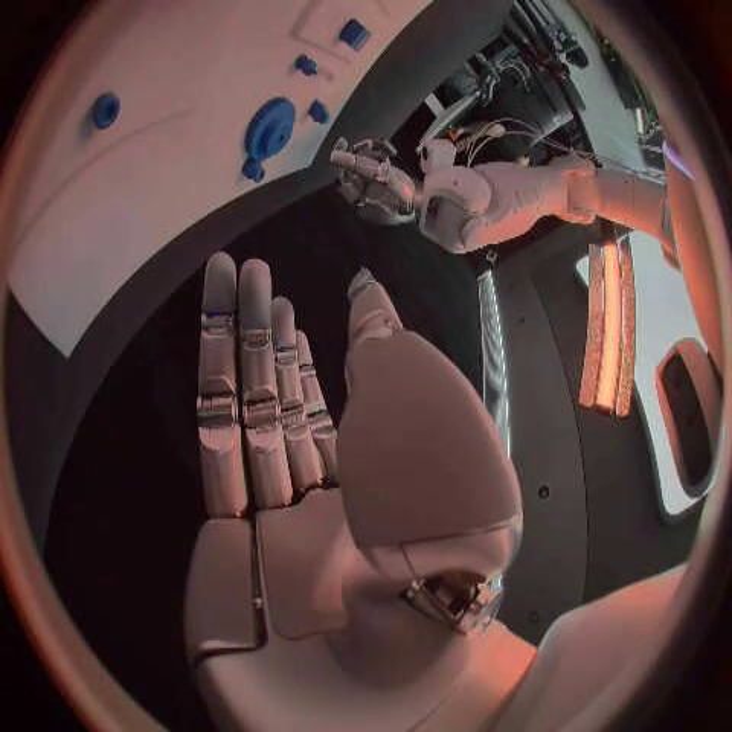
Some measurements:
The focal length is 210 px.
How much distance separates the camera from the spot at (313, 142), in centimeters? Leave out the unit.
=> 24.3
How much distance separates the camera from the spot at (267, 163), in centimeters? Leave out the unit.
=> 19.8
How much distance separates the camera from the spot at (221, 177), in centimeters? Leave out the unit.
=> 15.0
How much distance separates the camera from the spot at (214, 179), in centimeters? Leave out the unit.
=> 14.2
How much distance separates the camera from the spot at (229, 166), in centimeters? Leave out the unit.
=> 14.8
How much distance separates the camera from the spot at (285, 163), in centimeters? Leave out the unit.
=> 23.3
